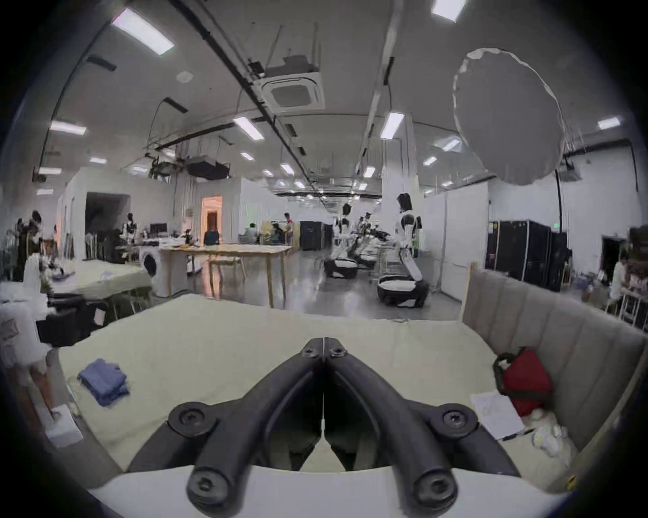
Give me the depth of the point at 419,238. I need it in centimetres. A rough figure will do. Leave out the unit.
323
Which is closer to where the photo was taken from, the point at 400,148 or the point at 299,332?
point at 299,332
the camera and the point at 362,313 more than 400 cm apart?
Nope
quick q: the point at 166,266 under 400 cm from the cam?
Yep
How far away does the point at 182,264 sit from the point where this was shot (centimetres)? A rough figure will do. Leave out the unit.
249
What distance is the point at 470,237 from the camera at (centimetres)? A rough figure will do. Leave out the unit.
223
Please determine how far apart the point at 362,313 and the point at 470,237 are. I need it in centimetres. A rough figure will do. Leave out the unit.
192
